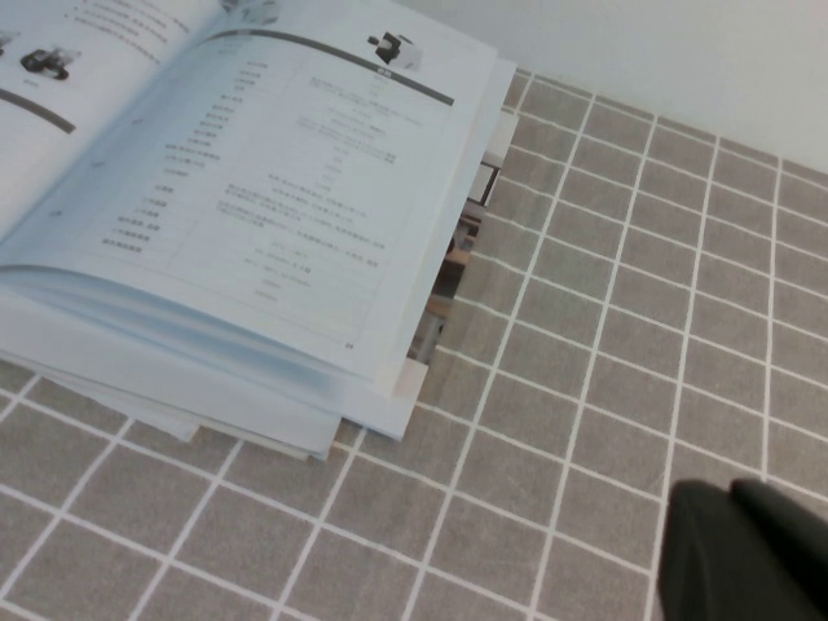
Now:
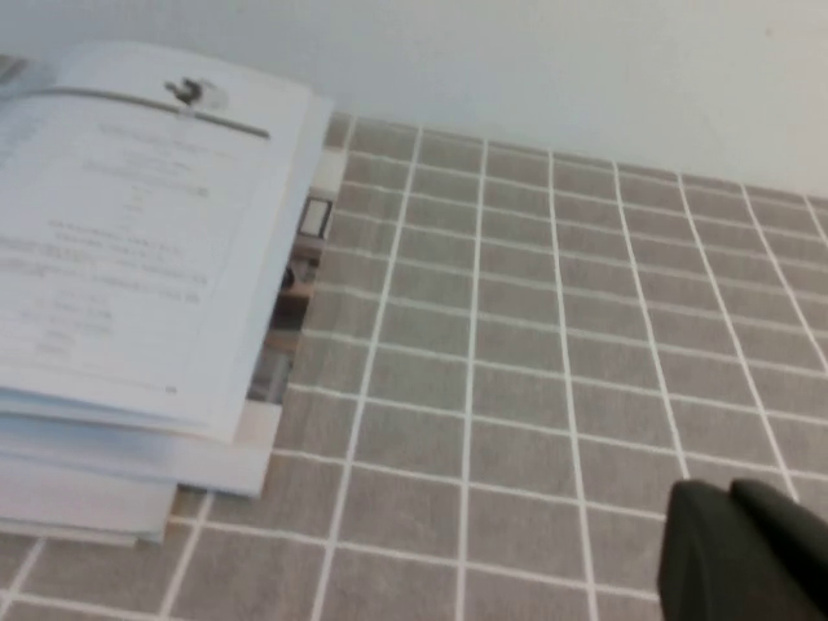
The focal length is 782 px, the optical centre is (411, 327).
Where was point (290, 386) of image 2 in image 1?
[437, 348]
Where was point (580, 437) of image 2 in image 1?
[676, 442]
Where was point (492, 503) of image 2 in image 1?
[586, 486]
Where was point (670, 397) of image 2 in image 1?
[770, 420]
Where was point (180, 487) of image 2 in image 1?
[343, 419]
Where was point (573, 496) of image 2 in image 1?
[658, 494]
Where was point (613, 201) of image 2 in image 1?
[769, 202]
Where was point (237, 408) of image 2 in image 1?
[397, 369]
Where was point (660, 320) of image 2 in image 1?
[781, 342]
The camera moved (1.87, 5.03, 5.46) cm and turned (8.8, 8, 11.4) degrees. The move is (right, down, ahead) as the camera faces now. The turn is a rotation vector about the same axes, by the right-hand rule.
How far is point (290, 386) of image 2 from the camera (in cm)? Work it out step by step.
Same point in image 1: (437, 348)
Lens distortion: small
With the camera's turn undone = (437, 348) rotated by (-8.8, -8, -11.4) degrees = (343, 475)
Parallax in y = 475 - 386 = 89 px
Pixels from centre = 475 - 327 = 148 px
Depth = (focal length × move down - pixels from centre × move ahead) / parallax = (782 × 5.03 - 148 × 5.46) / 89 = (3933.46 - 808.08) / 89 = 3125.38 / 89 = 35.1 cm
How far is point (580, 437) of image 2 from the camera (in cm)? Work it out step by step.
Same point in image 1: (676, 442)
Lens distortion: small
With the camera's turn undone = (676, 442) rotated by (-8.8, -8, -11.4) degrees = (594, 517)
Parallax in y = 517 - 437 = 80 px
Pixels from centre = 517 - 327 = 190 px
Depth = (focal length × move down - pixels from centre × move ahead) / parallax = (782 × 5.03 - 190 × 5.46) / 80 = (3933.46 - 1037.4) / 80 = 2896.06 / 80 = 36.2 cm
